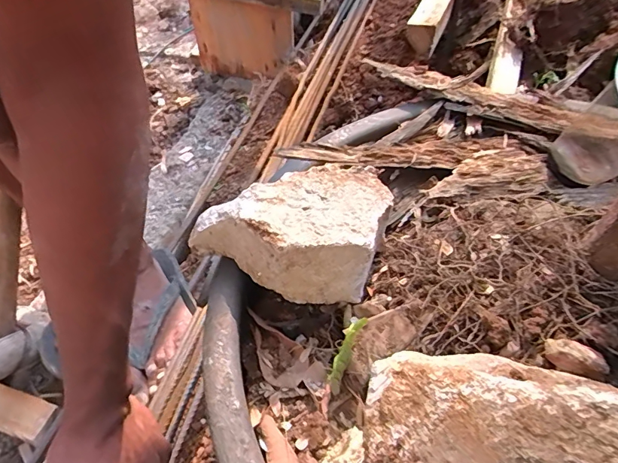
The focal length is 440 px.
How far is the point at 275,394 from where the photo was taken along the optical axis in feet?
0.999

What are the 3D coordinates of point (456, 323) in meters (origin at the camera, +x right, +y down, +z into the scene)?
(0.089, 0.056, 0.266)

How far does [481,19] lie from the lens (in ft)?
2.417

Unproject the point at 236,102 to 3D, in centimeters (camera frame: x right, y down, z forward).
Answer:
(-20.0, -35.6, 119.6)

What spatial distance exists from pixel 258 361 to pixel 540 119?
0.371 metres

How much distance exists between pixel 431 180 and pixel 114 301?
0.938 feet

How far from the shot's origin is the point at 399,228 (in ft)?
1.324

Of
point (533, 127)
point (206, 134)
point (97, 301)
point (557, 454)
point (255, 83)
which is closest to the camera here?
point (557, 454)

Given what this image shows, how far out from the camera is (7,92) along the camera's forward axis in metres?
0.252

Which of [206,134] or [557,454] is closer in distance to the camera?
[557,454]

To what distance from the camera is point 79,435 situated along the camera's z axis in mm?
342

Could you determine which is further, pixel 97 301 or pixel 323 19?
pixel 323 19

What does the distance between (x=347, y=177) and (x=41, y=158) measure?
0.727 feet

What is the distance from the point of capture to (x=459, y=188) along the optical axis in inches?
15.60

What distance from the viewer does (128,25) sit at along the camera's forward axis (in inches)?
9.27

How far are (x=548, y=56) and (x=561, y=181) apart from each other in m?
0.306

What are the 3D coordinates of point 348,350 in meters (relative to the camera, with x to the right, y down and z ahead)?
(0.026, 0.079, 0.291)

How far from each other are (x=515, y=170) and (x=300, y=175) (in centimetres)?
21.2

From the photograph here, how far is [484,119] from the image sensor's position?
1.471ft

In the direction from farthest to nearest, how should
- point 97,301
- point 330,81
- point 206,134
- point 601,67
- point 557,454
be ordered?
point 206,134 → point 330,81 → point 601,67 → point 97,301 → point 557,454

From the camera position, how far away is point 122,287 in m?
0.318

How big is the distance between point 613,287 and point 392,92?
690mm

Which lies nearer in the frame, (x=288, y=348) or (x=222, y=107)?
(x=288, y=348)
